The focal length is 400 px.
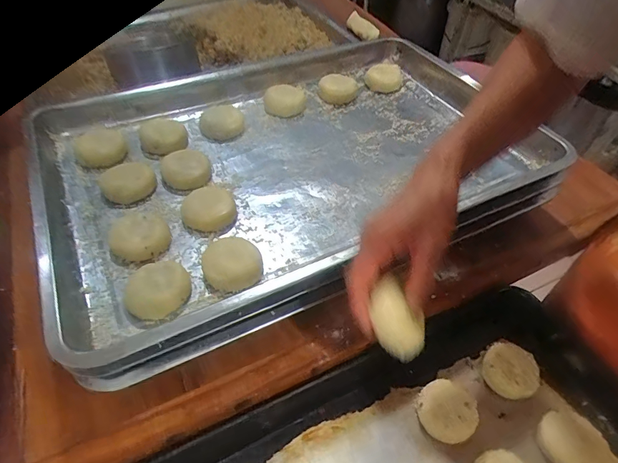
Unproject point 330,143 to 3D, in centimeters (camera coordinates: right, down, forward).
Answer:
(3.1, -12.5, 57.2)

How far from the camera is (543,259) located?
0.528 m

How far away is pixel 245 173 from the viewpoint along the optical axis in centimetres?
53.0

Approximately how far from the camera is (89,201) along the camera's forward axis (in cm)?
47.4

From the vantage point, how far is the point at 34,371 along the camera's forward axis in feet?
1.261

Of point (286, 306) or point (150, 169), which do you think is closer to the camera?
point (286, 306)

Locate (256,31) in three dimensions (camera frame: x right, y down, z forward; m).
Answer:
(-0.133, -0.504, 1.014)

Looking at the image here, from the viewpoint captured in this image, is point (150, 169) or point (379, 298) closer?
point (379, 298)

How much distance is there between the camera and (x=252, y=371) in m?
0.394

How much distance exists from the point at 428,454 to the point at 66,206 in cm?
47.7

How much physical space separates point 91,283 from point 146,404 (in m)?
0.129

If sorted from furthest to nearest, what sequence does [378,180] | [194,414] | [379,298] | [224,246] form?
[378,180] > [224,246] > [194,414] > [379,298]

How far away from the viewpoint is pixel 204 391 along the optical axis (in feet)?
1.257

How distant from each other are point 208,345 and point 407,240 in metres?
0.201

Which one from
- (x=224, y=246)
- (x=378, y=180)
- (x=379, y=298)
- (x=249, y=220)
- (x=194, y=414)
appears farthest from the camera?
(x=378, y=180)

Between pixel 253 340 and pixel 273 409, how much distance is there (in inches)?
2.77

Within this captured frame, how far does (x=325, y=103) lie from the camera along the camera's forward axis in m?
0.653

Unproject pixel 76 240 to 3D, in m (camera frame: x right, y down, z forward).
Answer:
(-0.251, 0.010, 0.434)

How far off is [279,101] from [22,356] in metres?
0.477

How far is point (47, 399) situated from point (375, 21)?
1031 mm

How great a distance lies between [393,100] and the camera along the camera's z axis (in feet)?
2.168

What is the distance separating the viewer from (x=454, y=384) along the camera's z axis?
1.428 feet

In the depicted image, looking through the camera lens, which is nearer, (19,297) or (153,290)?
(153,290)
